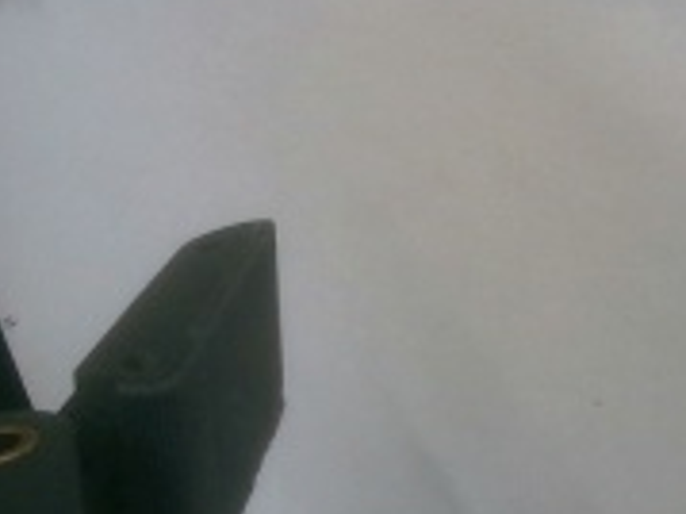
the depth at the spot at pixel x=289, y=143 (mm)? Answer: 220
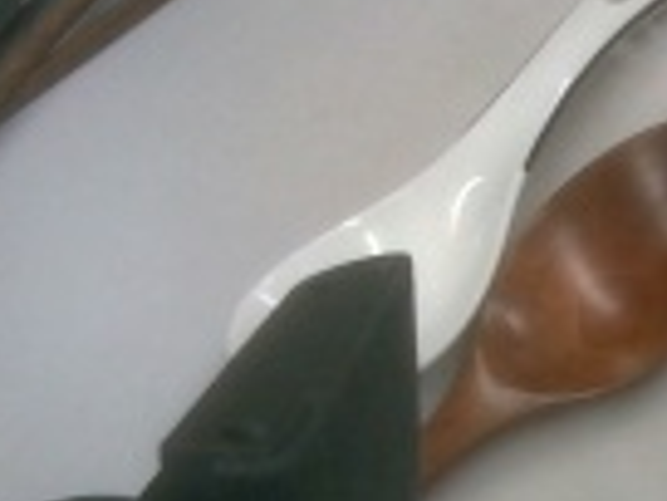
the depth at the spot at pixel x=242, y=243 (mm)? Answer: 244
